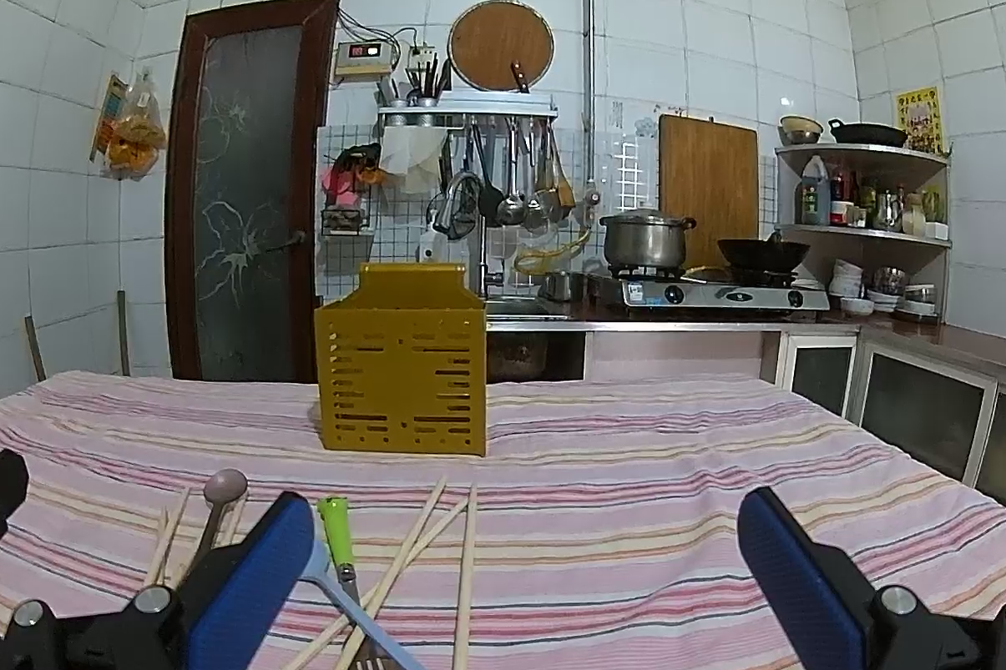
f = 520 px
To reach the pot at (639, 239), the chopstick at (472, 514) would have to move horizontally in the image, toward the right.
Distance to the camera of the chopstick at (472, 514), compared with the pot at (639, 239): closer.
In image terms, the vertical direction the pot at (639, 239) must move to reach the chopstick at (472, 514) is down.
